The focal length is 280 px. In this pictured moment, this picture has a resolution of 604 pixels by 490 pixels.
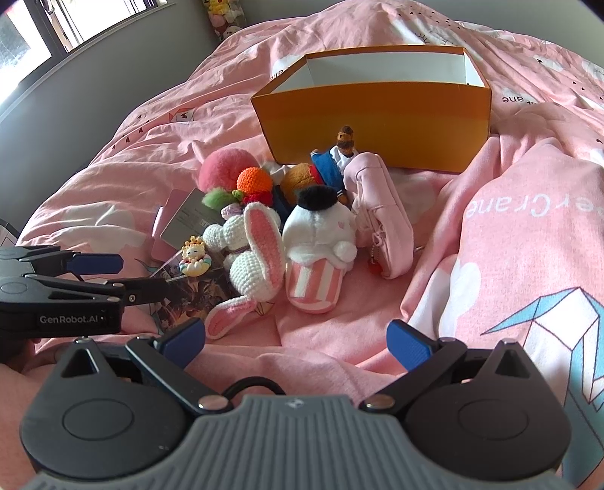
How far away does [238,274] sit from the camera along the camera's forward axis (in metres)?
0.278

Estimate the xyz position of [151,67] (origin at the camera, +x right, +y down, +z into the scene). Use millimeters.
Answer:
(-921, -1171, 1311)

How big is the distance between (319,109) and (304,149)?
6.9 centimetres

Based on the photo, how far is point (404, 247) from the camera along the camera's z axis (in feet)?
0.810

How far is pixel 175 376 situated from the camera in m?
0.065

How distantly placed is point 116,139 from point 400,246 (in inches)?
27.54

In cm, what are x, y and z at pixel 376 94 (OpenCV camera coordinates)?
(9.0, -18.3, 27.9)

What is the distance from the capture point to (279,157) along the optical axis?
1.356 ft

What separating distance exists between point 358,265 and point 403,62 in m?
0.386

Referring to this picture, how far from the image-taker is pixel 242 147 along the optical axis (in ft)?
1.444

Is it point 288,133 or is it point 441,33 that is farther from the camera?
point 441,33

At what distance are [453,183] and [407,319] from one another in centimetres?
15.9

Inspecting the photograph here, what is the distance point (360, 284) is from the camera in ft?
0.915

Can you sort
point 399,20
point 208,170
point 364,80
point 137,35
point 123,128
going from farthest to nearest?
point 137,35, point 123,128, point 399,20, point 364,80, point 208,170

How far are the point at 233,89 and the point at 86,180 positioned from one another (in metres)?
0.404

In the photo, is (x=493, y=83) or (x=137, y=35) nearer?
(x=493, y=83)

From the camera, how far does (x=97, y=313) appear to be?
0.390ft

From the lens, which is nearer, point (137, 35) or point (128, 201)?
point (128, 201)

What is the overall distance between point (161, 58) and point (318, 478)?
206.4 cm

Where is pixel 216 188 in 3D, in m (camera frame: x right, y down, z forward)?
(-0.102, -0.082, 0.338)

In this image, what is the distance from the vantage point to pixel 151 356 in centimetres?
7.2

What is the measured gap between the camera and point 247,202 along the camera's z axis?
322mm

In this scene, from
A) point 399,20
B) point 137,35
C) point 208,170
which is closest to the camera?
point 208,170
